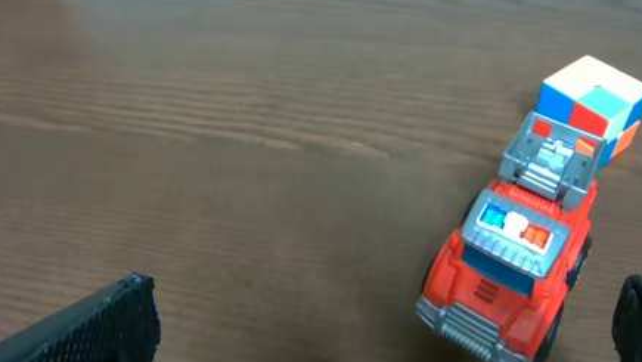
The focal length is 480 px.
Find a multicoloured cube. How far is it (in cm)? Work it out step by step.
Pixel: (592, 96)
Opposite edges: (543, 84), (635, 130)
Size in pixels = sqrt((635 - 543)^2 + (130 - 84)^2) = 103 px
Physical size ≈ 6.9 cm
Depth = focal length * physical size / size in pixels = 480 * 6.9 / 103 = 32.2 cm
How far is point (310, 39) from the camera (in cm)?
44.1
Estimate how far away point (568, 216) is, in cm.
20.5
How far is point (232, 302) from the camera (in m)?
0.251
